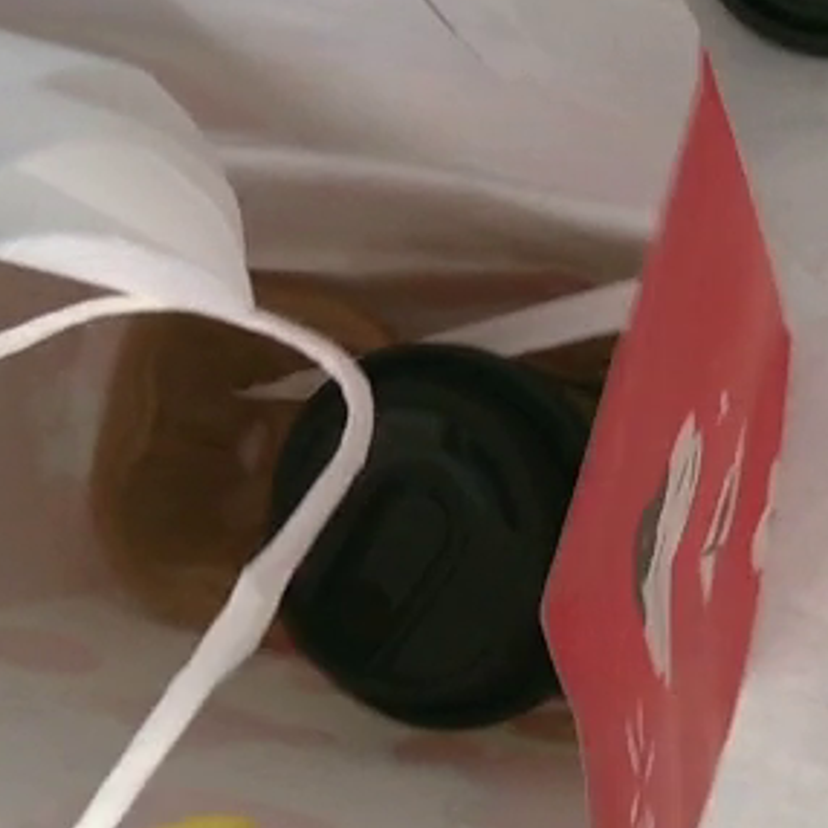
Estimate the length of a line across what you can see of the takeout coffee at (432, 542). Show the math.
Real span ≈ 8.6 cm
Opposite edges: (409, 726), (457, 347)
Apparent span = sqrt((457 - 409)^2 + (726 - 347)^2) = 382 px
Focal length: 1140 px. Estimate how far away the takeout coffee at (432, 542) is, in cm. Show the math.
Depth = focal length * real span / apparent span = 1140 * 8.6 / 382 = 25.7 cm
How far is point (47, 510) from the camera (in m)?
0.34
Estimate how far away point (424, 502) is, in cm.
25.0
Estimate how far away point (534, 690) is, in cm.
25.0
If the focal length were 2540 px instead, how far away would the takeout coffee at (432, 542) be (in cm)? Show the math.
Depth = focal length * real span / apparent span = 2540 * 8.6 / 382 = 57.2 cm
